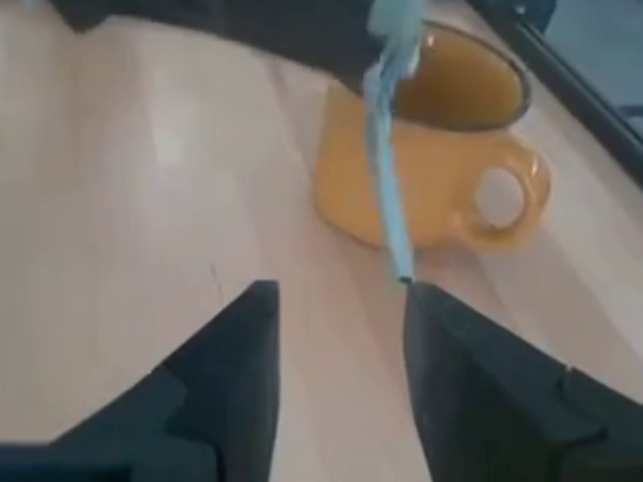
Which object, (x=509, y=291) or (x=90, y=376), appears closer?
(x=90, y=376)

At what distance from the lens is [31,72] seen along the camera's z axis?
44.8cm

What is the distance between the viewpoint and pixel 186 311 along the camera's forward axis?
0.330 m

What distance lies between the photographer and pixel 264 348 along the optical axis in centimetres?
8.4

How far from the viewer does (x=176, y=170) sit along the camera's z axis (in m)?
0.405

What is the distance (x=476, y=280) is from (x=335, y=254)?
82 mm

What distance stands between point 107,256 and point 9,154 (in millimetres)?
105

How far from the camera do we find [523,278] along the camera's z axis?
0.395 meters

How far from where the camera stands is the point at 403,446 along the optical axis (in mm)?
301

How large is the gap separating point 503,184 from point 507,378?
0.346 m

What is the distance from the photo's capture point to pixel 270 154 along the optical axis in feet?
1.424

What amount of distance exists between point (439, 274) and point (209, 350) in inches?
12.38

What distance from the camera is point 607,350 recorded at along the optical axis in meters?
0.366

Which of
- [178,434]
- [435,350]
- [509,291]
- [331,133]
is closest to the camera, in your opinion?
[178,434]

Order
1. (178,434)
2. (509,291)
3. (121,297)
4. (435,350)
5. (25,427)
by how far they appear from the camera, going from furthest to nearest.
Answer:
(509,291), (121,297), (25,427), (435,350), (178,434)

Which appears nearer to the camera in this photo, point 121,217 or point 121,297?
point 121,297

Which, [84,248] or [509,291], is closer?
[84,248]

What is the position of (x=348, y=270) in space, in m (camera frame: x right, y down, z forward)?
(0.014, 0.016, 0.371)

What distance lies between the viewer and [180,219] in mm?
375

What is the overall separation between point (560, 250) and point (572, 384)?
366 mm

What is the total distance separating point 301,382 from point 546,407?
252 mm

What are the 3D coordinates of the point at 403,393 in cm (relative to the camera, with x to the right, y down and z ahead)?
(3.8, 7.2, 32.1)

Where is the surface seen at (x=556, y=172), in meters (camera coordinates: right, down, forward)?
(0.166, -0.049, 0.480)
